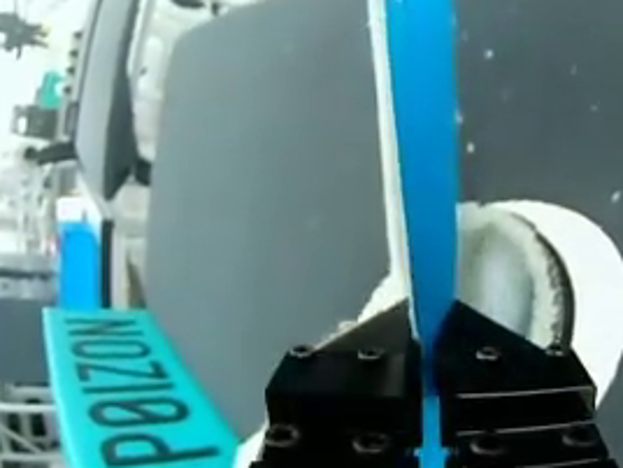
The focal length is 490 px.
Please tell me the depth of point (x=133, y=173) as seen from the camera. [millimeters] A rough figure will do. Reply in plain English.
Estimated at 1242 millimeters.

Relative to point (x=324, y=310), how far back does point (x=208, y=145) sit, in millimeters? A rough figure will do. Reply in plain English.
176 millimeters.

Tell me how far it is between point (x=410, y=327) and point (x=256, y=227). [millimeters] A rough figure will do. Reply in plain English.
Around 287 millimeters.

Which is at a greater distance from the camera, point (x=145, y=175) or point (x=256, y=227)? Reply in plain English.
Point (x=145, y=175).

